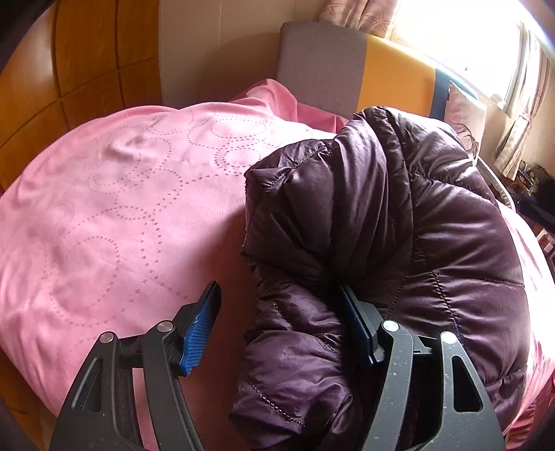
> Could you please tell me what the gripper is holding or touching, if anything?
The gripper's jaws on the right are touching the dark purple puffer jacket.
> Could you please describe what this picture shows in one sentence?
A robot gripper's black jaws reach toward a dark purple, quilted puffer jacket lying on a bed with a pink bedspread, with a multicoloured headboard and curtains in the background.
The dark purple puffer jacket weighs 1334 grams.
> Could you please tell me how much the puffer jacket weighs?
The puffer jacket weighs 1334 grams.
> If I drew a straight line from the pink bedspread at pixel column 114, row 207 to the dark purple puffer jacket at pixel column 398, row 243, how long would it be? Roughly is fine. Tell me briefly.
0.33 meters or so.
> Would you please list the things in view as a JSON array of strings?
["dark purple puffer jacket", "bed", "pink bedspread", "headboard with grey, yellow and blue panels", "pillow", "curtains", "window", "wooden wall panelling", "black gripper jaws"]
> At what distance from the camera does the spot at pixel column 207, row 214 appear? Roughly is fine. Tell me briefly.
Looks like 0.24 meters.
> Check if the dark purple puffer jacket at pixel column 398, row 243 is closer to camera than the pink bedspread at pixel column 114, row 207. True or false?
true
> Given the spot at pixel column 238, row 180 and the spot at pixel column 170, row 291, return the one farther from the camera. Answer in a sentence.
The spot at pixel column 238, row 180 lies farther out.
